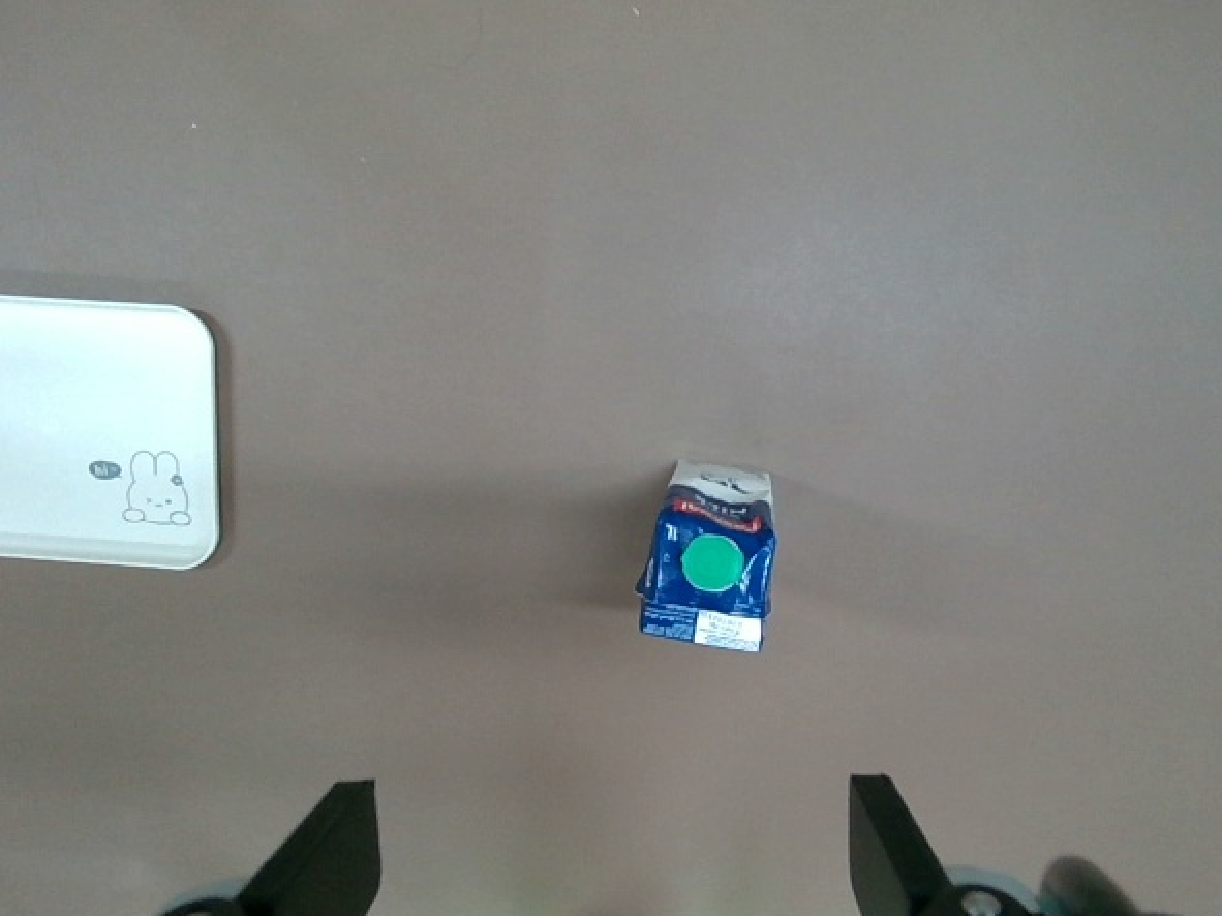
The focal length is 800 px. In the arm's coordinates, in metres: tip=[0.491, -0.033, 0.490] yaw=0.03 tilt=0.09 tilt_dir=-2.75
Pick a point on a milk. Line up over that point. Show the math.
Milk: at (708, 569)
Going straight down, the gripper lands at: (684, 524)
Gap right in the picture ≈ 0.013 m
Gap up in the picture ≈ -0.023 m
Picture right, in the arm's axes = (cos(yaw), sin(yaw)) = (cos(0.03), sin(0.03)) = (1.000, 0.030)
Picture up, in the arm's axes = (-sin(yaw), cos(yaw)) = (-0.030, 1.000)
Move = gap right · picture right + gap up · picture up = 0.013 · (1.000, 0.030) + (-0.023) · (-0.030, 1.000) = (0.014, -0.023) m
New position = tip + move = (0.491, -0.033) + (0.014, -0.023) = (0.505, -0.056) m
Length of the move = √(0.014² + (-0.023)²) = 0.027 m
Already lined up (within 0.02 m)? 0.027 ≥ 0.02, so no
